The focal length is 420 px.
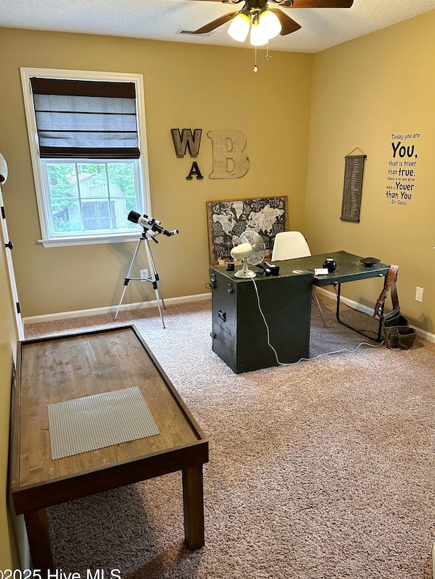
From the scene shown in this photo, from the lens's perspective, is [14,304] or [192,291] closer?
[14,304]

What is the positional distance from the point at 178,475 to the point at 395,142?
3297 millimetres

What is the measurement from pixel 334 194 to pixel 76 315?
9.85 feet

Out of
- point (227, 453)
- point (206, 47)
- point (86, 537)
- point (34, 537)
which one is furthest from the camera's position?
point (206, 47)

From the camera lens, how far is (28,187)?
12.7 ft

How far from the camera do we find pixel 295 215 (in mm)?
5052

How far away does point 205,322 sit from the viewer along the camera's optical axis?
13.6ft

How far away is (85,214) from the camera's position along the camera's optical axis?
4.19m

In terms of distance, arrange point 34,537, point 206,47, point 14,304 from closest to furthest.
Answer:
point 34,537, point 14,304, point 206,47

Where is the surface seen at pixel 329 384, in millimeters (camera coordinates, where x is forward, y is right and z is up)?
(2974, 793, -675)

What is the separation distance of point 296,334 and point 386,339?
0.88m

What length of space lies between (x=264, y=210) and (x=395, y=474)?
3.29 metres

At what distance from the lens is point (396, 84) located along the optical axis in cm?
367

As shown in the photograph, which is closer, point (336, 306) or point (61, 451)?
point (61, 451)

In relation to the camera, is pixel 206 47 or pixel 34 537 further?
pixel 206 47

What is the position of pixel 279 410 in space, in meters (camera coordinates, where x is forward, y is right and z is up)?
(2.68, 0.39, -0.77)

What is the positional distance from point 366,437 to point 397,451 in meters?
0.18

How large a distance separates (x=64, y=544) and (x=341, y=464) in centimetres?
136

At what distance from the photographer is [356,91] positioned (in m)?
4.10

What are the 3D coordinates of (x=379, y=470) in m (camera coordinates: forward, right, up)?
(2.15, 0.83, -0.93)

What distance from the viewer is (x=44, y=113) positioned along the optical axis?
3785 mm

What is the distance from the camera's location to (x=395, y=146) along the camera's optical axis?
148 inches

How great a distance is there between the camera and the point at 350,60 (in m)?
4.11
